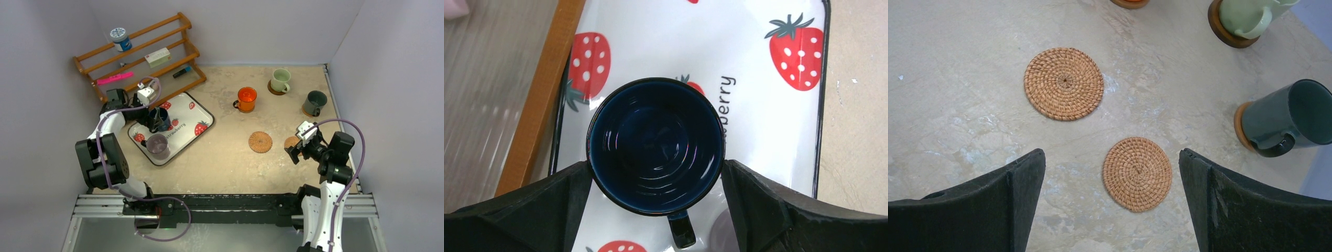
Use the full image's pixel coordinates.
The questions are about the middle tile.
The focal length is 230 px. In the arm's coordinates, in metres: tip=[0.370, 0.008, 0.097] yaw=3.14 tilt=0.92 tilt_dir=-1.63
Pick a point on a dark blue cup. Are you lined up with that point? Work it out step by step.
Dark blue cup: pixel (656, 146)
Spot straight below the gripper: (657, 164)
Error right in the image ≈ -0.001 m
Error up in the image ≈ 0.013 m
Image right, in the arm's axes = (cos(yaw), sin(yaw)) = (cos(3.14), sin(3.14)) = (-1.000, 0.002)
Image up, in the arm's axes = (-sin(yaw), cos(yaw)) = (-0.002, -1.000)
Move = error right × image right + error up × image up = -0.001 × (-1.000, 0.002) + 0.013 × (-0.002, -1.000) = (0.001, -0.013) m
Goal = tip + move = (0.370, 0.008) + (0.001, -0.013) = (0.371, -0.005) m
Distance to move = √(0.001² + (-0.013)²) = 0.013 m
Lined up (within 0.02 m)? 0.013 < 0.02, so yes
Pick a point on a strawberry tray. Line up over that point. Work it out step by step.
Strawberry tray: pixel (769, 130)
Spot straight below the gripper: (657, 164)
Error right in the image ≈ 0.122 m
Error up in the image ≈ 0.030 m
Image right, in the arm's axes = (cos(yaw), sin(yaw)) = (cos(3.14), sin(3.14)) = (-1.000, 0.002)
Image up, in the arm's axes = (-sin(yaw), cos(yaw)) = (-0.002, -1.000)
Move = error right × image right + error up × image up = 0.122 × (-1.000, 0.002) + 0.030 × (-0.002, -1.000) = (-0.122, -0.030) m
Goal = tip + move = (0.370, 0.008) + (-0.122, -0.030) = (0.248, -0.022) m
Distance to move = √((-0.122)² + (-0.030)²) = 0.126 m
Lined up before moving (within 0.02 m)? 0.126 ≥ 0.02, so no
